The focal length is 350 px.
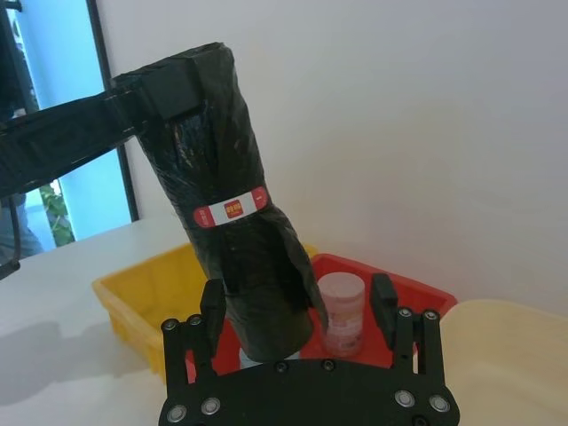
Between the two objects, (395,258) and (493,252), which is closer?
(493,252)

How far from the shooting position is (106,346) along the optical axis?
418mm

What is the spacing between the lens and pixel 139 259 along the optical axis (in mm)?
621

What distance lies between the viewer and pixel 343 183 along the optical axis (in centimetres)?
49.6

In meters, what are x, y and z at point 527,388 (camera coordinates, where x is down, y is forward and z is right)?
(0.167, 0.330, 0.231)

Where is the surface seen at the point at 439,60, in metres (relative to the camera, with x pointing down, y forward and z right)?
(-0.161, 0.366, 0.163)

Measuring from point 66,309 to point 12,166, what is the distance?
0.445m

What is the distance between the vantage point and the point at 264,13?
0.499 m

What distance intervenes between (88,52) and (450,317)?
1035 millimetres

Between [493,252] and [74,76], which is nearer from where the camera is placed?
[493,252]

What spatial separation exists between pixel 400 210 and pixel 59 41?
1107 millimetres

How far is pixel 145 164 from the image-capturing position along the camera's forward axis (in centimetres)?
86.2

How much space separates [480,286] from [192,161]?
0.388 m

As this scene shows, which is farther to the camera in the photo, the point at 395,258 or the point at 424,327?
the point at 395,258

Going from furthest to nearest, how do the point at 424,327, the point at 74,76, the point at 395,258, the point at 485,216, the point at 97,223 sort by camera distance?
the point at 97,223, the point at 74,76, the point at 395,258, the point at 485,216, the point at 424,327

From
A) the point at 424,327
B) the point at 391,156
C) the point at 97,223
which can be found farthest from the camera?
the point at 97,223

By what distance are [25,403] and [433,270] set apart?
0.478 metres

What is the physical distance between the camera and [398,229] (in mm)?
461

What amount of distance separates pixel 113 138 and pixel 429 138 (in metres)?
0.356

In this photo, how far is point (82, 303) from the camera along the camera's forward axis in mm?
503

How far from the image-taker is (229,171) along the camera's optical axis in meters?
0.163

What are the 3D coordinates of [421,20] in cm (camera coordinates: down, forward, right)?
(-20.2, 36.2, 14.2)

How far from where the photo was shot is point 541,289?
0.368 m
